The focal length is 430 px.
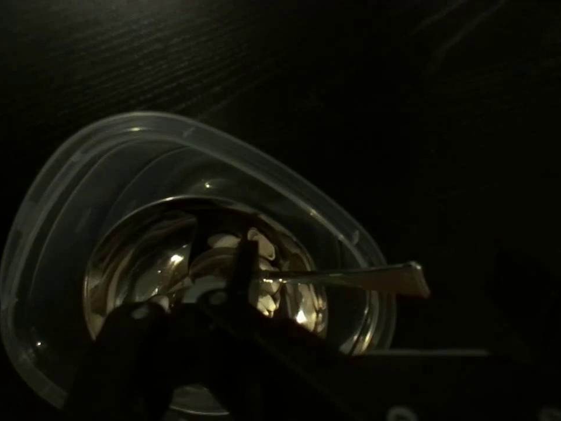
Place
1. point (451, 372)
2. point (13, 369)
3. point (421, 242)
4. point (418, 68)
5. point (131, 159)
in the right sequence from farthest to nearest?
point (13, 369) > point (421, 242) > point (418, 68) > point (131, 159) > point (451, 372)

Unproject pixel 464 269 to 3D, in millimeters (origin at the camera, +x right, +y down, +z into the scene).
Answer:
(115, 37, 265)

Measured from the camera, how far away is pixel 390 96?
242mm

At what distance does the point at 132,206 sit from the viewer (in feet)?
0.67

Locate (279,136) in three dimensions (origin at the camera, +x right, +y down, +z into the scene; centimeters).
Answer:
(0.0, -4.4, 25.4)

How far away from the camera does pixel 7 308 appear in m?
0.19

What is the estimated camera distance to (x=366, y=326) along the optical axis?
0.19m

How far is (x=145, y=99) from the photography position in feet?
0.84

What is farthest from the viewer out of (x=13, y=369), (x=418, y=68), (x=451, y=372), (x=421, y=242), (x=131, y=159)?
(x=13, y=369)

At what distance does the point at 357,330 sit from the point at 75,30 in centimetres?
22.6

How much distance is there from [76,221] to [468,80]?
21.4cm

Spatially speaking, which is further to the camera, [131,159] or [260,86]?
[260,86]

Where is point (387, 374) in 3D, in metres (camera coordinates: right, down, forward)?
(0.021, 0.032, 0.082)

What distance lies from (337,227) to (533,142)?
0.14 metres

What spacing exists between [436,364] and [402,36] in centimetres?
19.3

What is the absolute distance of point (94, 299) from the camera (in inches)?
8.11

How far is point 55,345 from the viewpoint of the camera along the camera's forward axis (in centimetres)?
20.6

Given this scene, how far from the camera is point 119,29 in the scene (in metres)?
0.25

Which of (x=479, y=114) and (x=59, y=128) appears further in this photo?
(x=59, y=128)

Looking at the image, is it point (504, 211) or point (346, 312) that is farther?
point (504, 211)

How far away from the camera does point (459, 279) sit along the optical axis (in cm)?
26.7

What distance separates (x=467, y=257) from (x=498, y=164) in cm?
5.9
